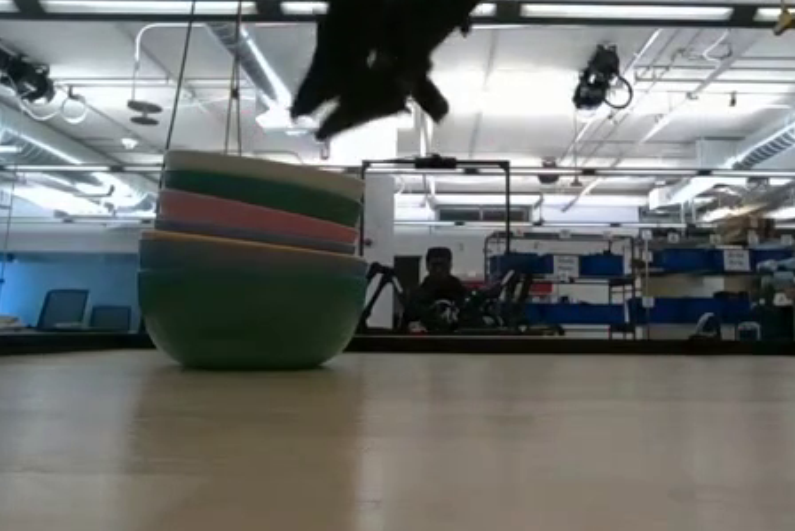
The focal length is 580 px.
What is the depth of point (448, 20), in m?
0.42
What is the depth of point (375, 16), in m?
0.38
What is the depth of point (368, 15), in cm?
37.1
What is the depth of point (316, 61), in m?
0.42
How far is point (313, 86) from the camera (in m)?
0.43
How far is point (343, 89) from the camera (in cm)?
42.0
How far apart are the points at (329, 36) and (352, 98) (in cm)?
6.1
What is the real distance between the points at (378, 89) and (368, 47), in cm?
6.2
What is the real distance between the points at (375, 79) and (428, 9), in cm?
7.9
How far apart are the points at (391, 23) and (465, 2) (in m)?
0.06
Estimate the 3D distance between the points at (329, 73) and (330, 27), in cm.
3.3
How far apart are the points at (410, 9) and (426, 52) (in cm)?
3.3
